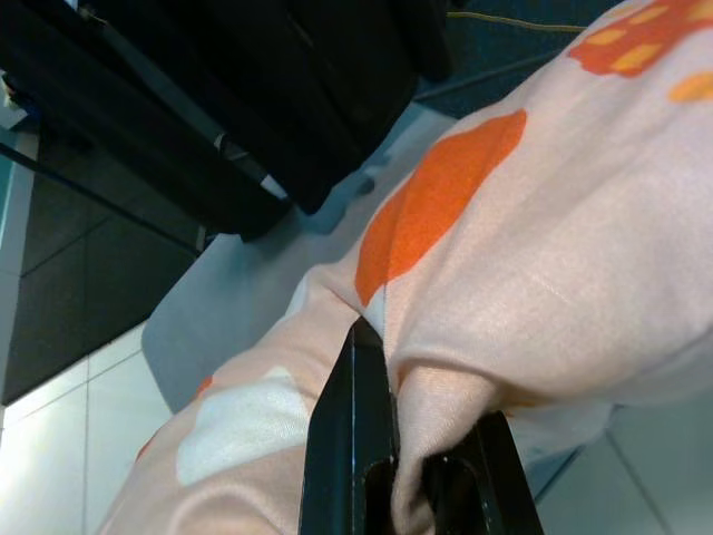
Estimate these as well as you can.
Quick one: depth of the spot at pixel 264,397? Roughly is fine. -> Maybe 12 centimeters.
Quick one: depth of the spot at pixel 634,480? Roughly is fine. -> Maybe 62 centimeters.
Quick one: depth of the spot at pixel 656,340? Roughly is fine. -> Maybe 6 centimeters.
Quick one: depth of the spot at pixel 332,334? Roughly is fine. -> Maybe 13 centimeters.
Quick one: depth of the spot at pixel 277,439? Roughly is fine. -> Maybe 11 centimeters.
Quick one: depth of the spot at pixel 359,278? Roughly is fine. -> Maybe 10 centimeters.
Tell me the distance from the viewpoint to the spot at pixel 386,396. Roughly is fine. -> Estimated at 7 centimeters.
